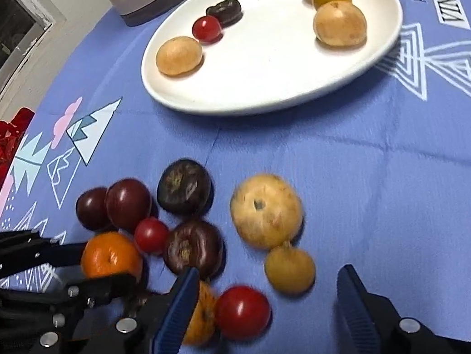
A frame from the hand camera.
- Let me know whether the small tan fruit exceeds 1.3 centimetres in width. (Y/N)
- Y
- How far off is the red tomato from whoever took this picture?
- Roughly 14.0 centimetres
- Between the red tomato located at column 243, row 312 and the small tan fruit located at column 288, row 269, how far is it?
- Roughly 3.4 centimetres
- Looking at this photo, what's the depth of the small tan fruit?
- Roughly 14.6 centimetres
